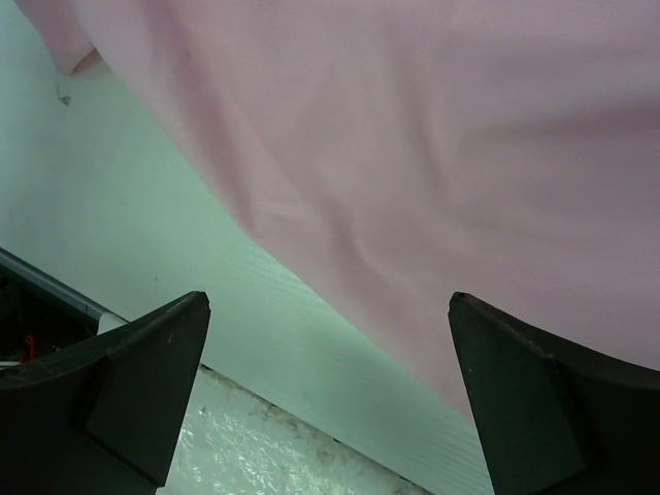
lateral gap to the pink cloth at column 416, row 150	4.1 cm right
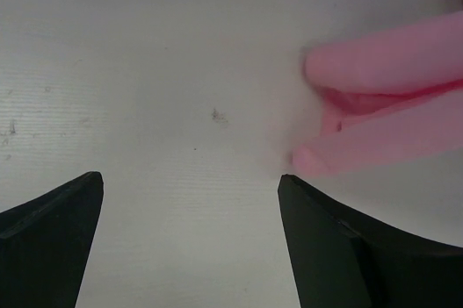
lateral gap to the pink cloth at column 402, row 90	21.1 cm right
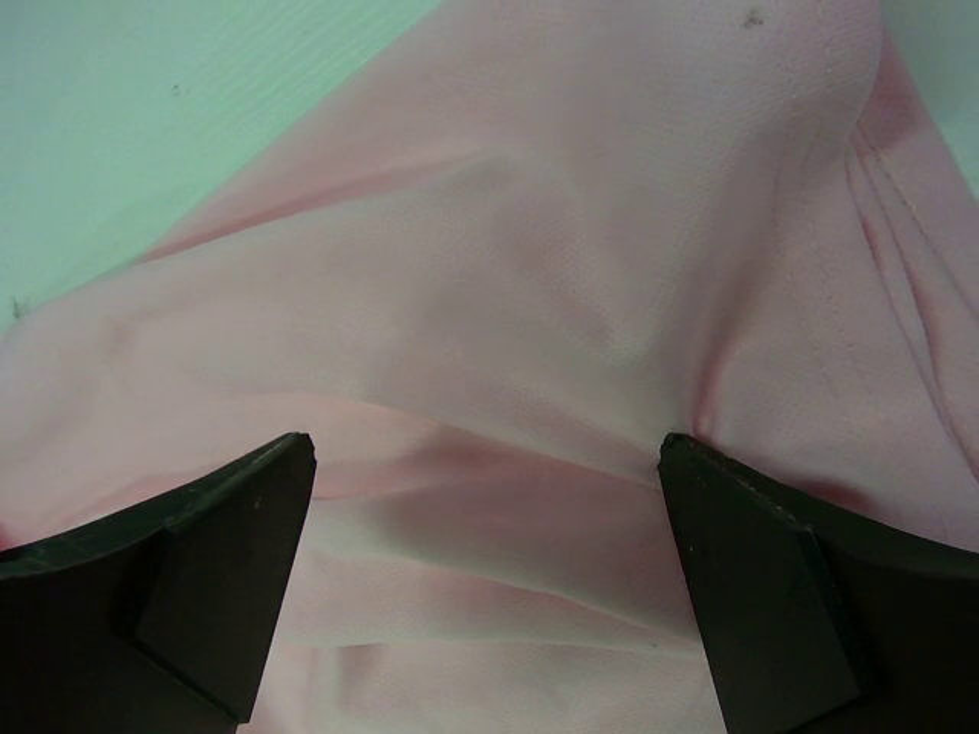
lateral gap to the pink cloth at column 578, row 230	2.2 cm right
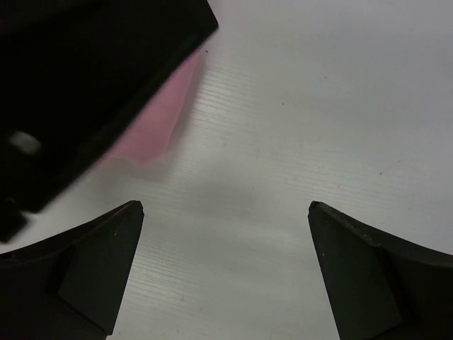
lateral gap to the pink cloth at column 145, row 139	6.5 cm left
